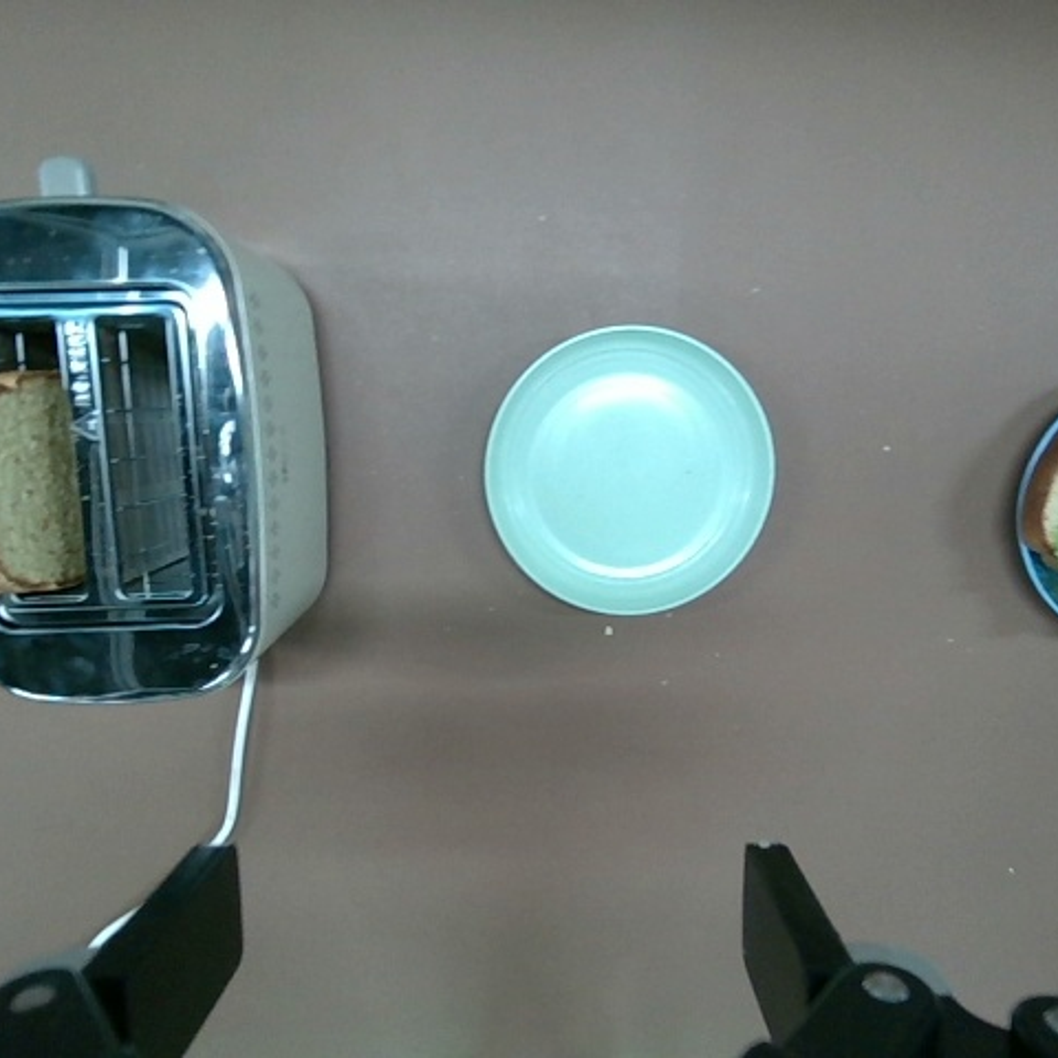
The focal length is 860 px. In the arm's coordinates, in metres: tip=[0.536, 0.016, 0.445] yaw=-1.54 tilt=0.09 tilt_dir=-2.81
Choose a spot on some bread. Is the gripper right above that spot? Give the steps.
Bread: at (1, 428)
Spot straight below the gripper: (517, 518)
Offset right in the image ≈ -0.232 m
Offset up in the image ≈ 0.078 m
Image right, in the arm's axes = (cos(yaw), sin(yaw)) = (cos(-1.54), sin(-1.54)) = (0.031, -1.000)
Image up, in the arm's axes = (-sin(yaw), cos(yaw)) = (1.000, 0.031)
Move = offset right * image right + offset up * image up = -0.232 * (0.031, -1.000) + 0.078 * (1.000, 0.031) = (0.071, 0.234) m
Target = tip + move = (0.536, 0.016) + (0.071, 0.234) = (0.607, 0.250) m
Length of the move = sqrt(0.071^2 + 0.234^2) = 0.245 m
Lined up (within 0.02 m)? 0.245 >= 0.02, so no
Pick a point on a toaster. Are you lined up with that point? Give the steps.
Toaster: at (177, 336)
Spot straight below the gripper: (517, 518)
Offset right in the image ≈ -0.157 m
Offset up in the image ≈ 0.119 m
Image right, in the arm's axes = (cos(yaw), sin(yaw)) = (cos(-1.54), sin(-1.54)) = (0.031, -1.000)
Image up, in the arm's axes = (-sin(yaw), cos(yaw)) = (1.000, 0.031)
Move = offset right * image right + offset up * image up = -0.157 * (0.031, -1.000) + 0.119 * (1.000, 0.031) = (0.114, 0.161) m
Target = tip + move = (0.536, 0.016) + (0.114, 0.161) = (0.650, 0.177) m
Length of the move = sqrt(0.114^2 + 0.161^2) = 0.197 m
Lined up (within 0.02 m)? 0.197 >= 0.02, so no
